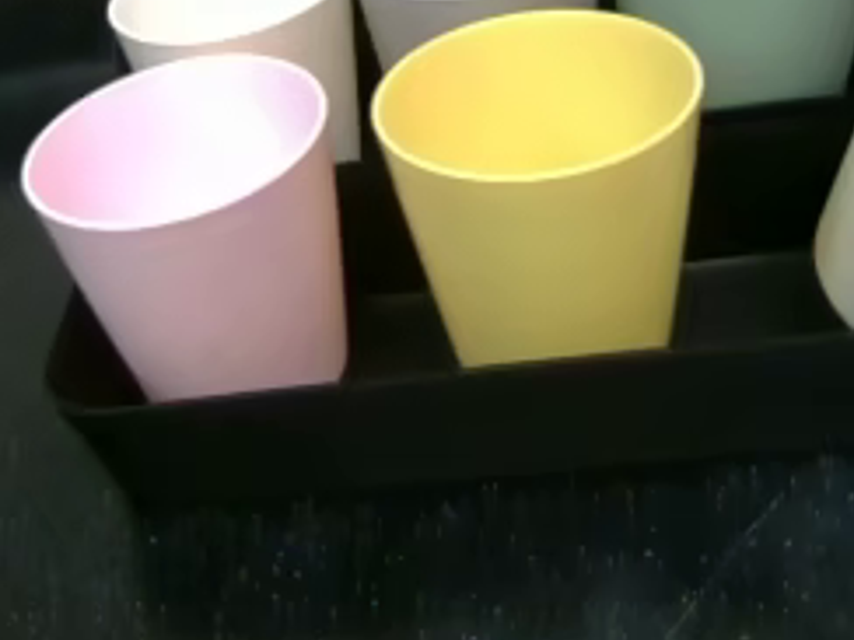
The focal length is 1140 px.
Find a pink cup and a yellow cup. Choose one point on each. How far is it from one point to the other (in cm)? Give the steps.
Pink cup: pixel (180, 166), depth ≈ 31.3 cm
Yellow cup: pixel (540, 103), depth ≈ 30.4 cm
Gap in the image plane ≈ 9.9 cm
Depth gap = 31.3 - 30.4 = 0.9 cm
Distance = sqrt(gap in the image plane^2 + depth gap^2) = sqrt(9.9^2 + 0.9^2) = 9.9 cm
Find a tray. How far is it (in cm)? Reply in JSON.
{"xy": [771, 382], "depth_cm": 26.4}
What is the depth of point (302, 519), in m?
0.291
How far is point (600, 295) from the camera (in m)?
0.262
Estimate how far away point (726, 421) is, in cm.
27.3
